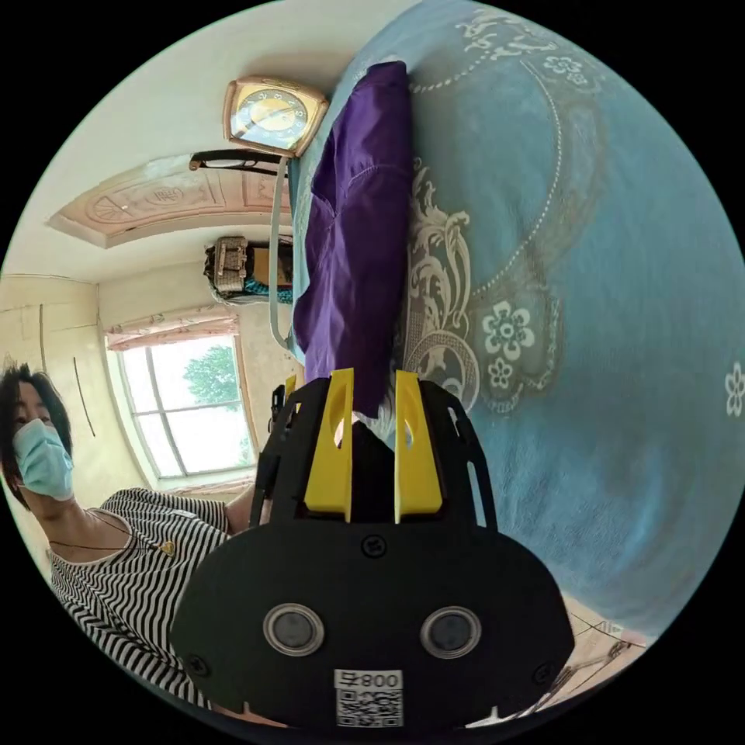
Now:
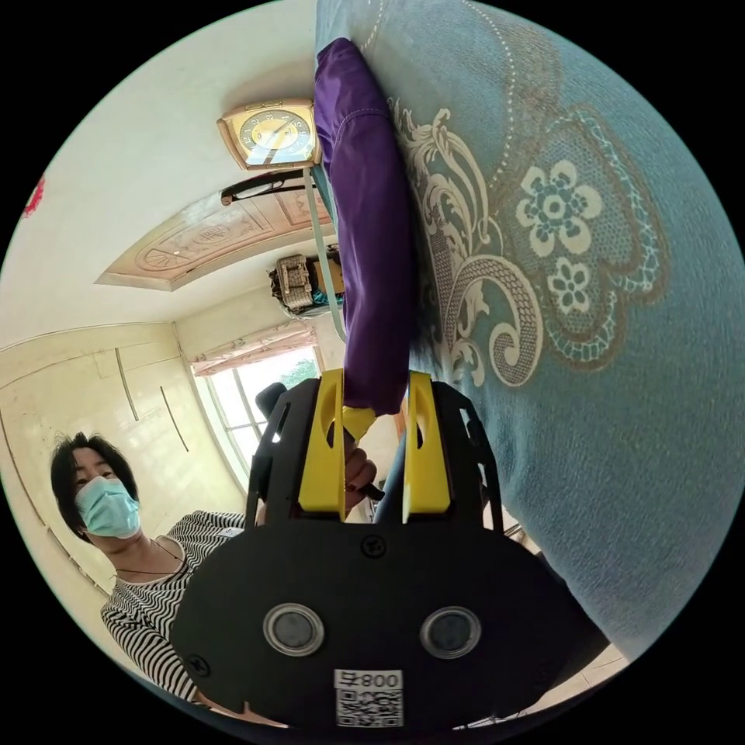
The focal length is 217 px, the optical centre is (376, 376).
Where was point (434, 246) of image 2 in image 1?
[412, 306]
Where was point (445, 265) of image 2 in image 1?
[418, 324]
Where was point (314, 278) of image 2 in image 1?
[250, 264]
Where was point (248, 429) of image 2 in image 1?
[155, 417]
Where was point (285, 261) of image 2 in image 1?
[226, 241]
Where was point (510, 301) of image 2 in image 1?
[461, 368]
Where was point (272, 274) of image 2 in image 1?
[208, 251]
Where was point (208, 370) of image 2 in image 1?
[121, 345]
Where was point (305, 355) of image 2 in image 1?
[222, 342]
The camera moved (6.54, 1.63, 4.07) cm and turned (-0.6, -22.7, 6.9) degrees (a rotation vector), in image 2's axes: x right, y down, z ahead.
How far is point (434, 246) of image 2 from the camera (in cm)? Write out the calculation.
Same point in image 1: (412, 306)
Lens distortion: too large to triangulate
Depth by eye ~ 14.9 cm
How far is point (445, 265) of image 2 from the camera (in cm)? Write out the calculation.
Same point in image 1: (418, 324)
Lens distortion: too large to triangulate
Depth by eye ~ 14.4 cm
